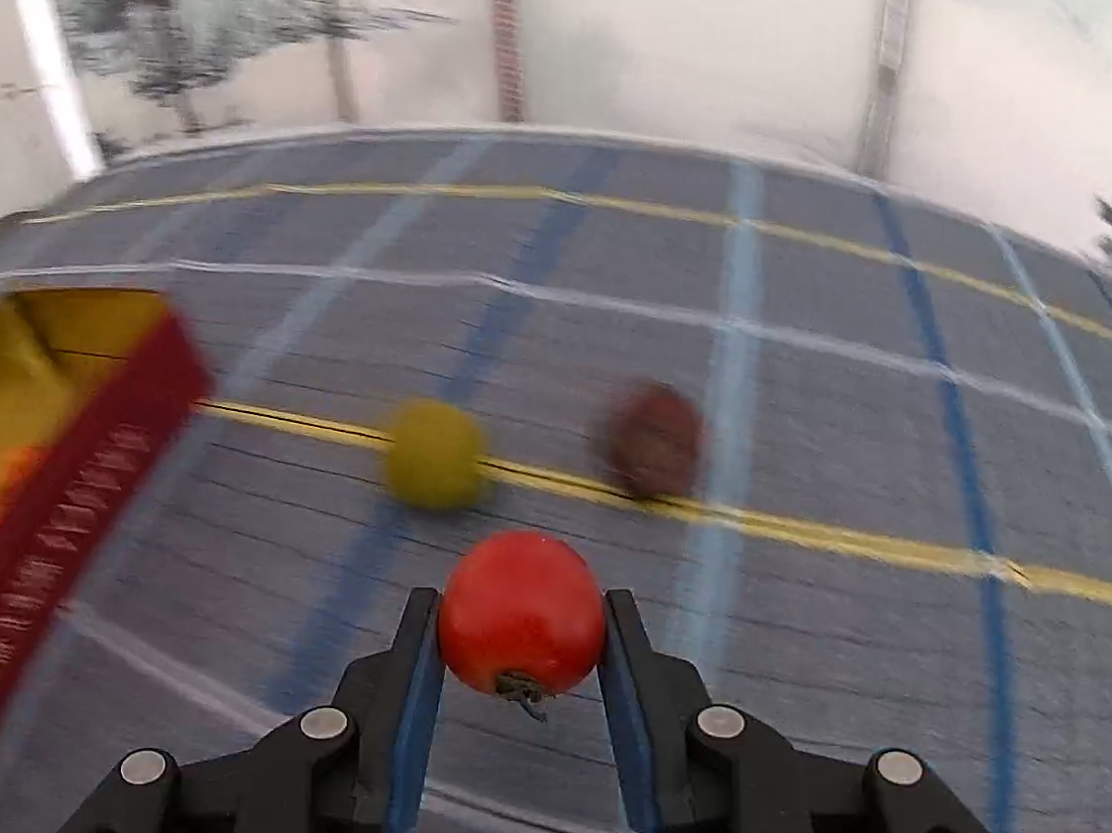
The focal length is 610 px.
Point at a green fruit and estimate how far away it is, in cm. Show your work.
Position in the image: (435, 456)
Edge pixels: (437, 400), (437, 512)
Span in pixels = 512 - 400 = 112 px
Actual span ≈ 3.4 cm
Depth = focal length * actual span / span in pixels = 610 * 3.4 / 112 = 18.5 cm
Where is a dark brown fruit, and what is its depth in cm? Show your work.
Position in the image: (658, 441)
Edge pixels: (642, 500), (655, 381)
Span in pixels = sqrt((655 - 642)^2 + (500 - 381)^2) = 120 px
Actual span ≈ 3.8 cm
Depth = focal length * actual span / span in pixels = 610 * 3.8 / 120 = 19.3 cm
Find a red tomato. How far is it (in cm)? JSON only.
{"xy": [521, 609], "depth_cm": 10.0}
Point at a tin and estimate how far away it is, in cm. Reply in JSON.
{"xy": [58, 533], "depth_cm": 17.3}
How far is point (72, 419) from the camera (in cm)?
17.6
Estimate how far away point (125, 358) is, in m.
0.199
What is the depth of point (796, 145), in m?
0.649
